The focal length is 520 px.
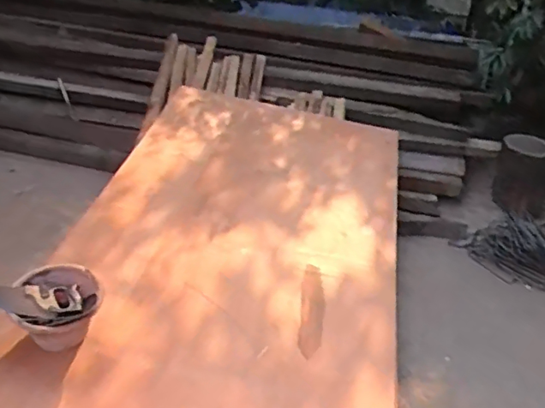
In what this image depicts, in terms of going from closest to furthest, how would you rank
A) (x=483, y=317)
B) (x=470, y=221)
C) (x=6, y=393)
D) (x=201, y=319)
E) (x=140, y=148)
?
1. (x=6, y=393)
2. (x=201, y=319)
3. (x=483, y=317)
4. (x=140, y=148)
5. (x=470, y=221)

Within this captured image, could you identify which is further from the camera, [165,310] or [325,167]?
[325,167]

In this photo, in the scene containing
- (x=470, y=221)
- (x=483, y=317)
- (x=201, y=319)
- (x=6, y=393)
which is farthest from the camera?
(x=470, y=221)

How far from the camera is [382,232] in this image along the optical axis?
2051mm

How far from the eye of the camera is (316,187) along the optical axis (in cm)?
227.7

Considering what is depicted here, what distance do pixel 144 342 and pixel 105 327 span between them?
123 mm

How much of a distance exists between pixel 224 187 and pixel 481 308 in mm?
1178

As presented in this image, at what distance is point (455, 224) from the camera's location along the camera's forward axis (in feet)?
8.45

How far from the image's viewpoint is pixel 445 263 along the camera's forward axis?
229.6cm

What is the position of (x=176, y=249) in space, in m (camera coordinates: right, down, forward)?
(-0.340, 0.164, 1.851)

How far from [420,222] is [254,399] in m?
1.38

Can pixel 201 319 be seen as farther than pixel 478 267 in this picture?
No

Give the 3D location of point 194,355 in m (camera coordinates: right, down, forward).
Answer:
(-0.222, 0.429, 1.466)

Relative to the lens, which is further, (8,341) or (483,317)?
(483,317)

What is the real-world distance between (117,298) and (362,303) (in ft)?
2.65

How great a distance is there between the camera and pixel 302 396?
1.50 m

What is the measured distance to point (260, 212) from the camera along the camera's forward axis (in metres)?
2.09

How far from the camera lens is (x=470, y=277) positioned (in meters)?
2.25

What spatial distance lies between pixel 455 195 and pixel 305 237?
115.2 centimetres

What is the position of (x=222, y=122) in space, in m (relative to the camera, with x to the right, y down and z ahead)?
(-0.244, -0.399, 2.537)

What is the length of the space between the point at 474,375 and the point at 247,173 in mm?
1214

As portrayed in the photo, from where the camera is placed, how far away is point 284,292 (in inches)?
70.22

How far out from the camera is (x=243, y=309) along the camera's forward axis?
67.37 inches
